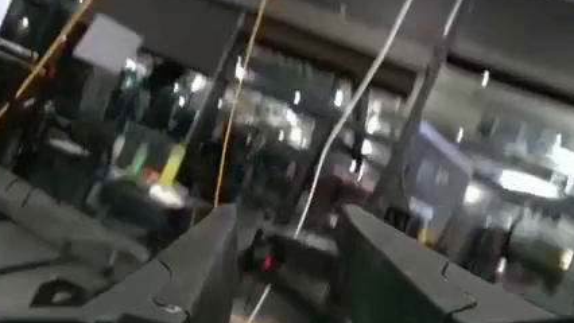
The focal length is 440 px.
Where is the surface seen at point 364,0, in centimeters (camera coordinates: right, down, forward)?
(58.8, -124.0, 339.2)

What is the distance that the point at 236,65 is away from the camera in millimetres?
3595

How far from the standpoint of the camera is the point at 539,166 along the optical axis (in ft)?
11.526

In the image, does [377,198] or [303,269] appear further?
[377,198]

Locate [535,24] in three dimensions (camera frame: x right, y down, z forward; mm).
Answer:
(1756, -974, 3228)

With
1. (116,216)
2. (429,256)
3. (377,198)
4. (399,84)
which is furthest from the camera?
(399,84)

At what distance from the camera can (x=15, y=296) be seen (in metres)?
2.113

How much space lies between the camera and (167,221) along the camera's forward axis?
2287 millimetres

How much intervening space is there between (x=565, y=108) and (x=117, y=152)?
10.781 ft

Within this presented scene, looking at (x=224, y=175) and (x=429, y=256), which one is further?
(x=224, y=175)

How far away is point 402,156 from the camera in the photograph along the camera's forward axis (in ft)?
4.121

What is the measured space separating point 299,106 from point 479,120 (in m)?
1.422

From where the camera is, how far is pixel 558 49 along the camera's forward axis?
319.0 cm

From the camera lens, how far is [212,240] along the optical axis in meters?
0.084

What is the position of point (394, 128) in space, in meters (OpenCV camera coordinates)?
(0.846, -0.266, 3.579)

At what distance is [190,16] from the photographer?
3.582m

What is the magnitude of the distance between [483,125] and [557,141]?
0.531 m

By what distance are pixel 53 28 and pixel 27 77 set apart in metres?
1.597

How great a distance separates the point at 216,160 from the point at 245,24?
1.156m

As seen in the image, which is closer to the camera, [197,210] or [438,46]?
[197,210]

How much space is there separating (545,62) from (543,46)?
11.7cm

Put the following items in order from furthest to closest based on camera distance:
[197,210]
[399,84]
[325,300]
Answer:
[399,84] → [197,210] → [325,300]

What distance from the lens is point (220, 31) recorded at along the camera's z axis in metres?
3.569
